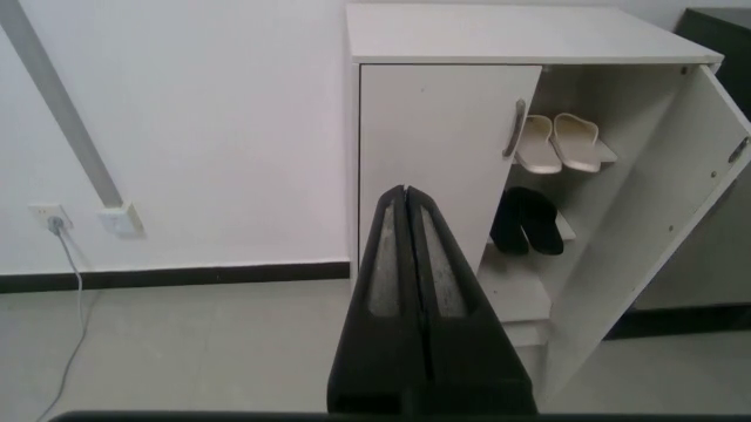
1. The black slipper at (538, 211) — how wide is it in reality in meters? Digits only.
0.093
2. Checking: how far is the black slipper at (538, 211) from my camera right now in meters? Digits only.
0.995
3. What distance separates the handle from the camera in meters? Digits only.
0.615
